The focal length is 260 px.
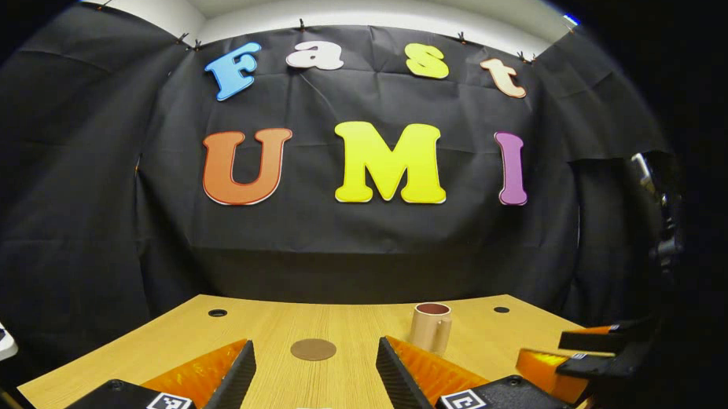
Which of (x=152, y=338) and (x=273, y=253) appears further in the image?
(x=273, y=253)

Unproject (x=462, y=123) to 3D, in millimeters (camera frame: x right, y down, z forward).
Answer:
(365, -339, 825)

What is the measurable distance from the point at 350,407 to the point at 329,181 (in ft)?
2.088

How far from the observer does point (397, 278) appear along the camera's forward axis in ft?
2.341

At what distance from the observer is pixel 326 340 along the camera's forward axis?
1.455 feet

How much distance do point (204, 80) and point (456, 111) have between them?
956mm

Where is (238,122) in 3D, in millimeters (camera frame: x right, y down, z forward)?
(-397, -331, 727)

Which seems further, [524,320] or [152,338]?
[524,320]

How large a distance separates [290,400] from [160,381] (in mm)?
279

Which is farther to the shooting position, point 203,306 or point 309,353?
point 203,306

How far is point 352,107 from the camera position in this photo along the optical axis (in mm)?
785

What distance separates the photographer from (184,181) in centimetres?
64.7

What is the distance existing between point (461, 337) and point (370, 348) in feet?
0.716

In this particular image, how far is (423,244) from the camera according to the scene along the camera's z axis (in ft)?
2.367

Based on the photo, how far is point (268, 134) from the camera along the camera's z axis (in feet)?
2.400

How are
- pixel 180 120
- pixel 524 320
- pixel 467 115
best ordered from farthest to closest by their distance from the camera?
pixel 467 115 → pixel 180 120 → pixel 524 320

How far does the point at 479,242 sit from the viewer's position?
0.755 metres

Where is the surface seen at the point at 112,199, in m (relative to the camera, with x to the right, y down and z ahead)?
(-0.784, -0.066, 0.499)

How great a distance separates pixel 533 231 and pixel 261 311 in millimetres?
971

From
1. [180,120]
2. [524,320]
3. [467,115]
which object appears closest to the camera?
[524,320]

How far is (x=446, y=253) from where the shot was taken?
2.394 ft

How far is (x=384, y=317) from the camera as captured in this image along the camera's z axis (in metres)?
0.596

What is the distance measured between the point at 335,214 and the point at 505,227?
0.581 metres
